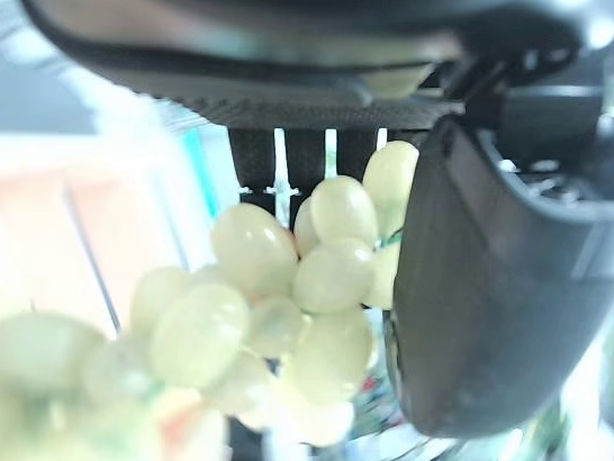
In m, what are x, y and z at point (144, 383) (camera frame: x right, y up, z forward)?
(-0.041, -0.039, 0.089)

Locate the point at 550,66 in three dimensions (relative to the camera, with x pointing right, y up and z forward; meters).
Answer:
(0.035, 0.024, 0.048)

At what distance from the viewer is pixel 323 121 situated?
0.275 feet

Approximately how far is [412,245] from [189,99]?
52 millimetres

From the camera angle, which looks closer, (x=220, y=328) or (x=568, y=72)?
(x=568, y=72)

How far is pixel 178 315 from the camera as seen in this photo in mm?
89

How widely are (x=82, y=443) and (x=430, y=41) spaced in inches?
4.83

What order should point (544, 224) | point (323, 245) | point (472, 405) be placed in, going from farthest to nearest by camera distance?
1. point (323, 245)
2. point (472, 405)
3. point (544, 224)

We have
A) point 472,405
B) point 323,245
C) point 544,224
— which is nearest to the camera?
point 544,224

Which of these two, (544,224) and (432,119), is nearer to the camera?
(544,224)

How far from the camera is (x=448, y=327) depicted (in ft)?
0.208

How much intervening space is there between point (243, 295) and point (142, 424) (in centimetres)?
5.0

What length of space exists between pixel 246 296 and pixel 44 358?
0.055 meters

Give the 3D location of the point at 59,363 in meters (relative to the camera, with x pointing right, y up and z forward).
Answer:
(-0.067, -0.036, 0.096)

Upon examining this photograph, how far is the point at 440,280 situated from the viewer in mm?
63

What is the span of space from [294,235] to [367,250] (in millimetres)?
26

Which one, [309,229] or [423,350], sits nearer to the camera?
[423,350]

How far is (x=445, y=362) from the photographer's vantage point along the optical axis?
0.222ft

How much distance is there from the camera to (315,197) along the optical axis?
0.104m

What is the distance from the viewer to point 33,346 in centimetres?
9.7

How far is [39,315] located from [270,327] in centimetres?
7.0

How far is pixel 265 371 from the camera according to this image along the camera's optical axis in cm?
9.8

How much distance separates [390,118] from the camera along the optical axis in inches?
2.95
